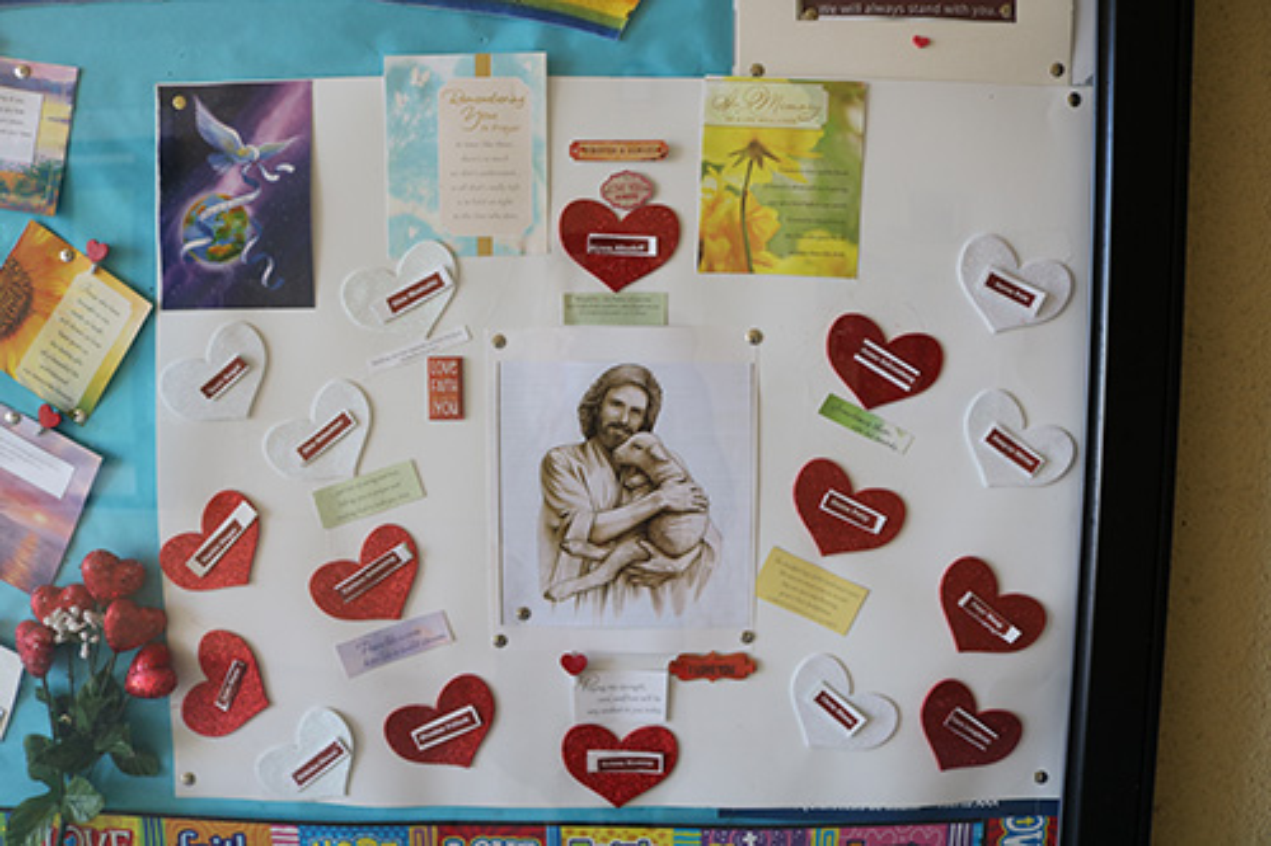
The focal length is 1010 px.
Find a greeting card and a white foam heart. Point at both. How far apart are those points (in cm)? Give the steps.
Greeting card: at (466, 153), depth ≈ 78.7 cm
White foam heart: at (402, 290), depth ≈ 79.6 cm
Offset in the image plane ≈ 11.8 cm
Depth offset = 79.6 - 78.7 = 0.9 cm
Distance = √(offset in the image plane² + depth offset²) = √(11.8² + 0.9²) = 11.8 cm
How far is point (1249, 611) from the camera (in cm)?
82.0
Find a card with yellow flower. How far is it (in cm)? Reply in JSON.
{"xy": [781, 176], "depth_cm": 79.0}
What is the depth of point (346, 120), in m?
0.791
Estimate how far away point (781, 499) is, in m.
0.811
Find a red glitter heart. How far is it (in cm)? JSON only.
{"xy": [880, 362], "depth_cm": 80.1}
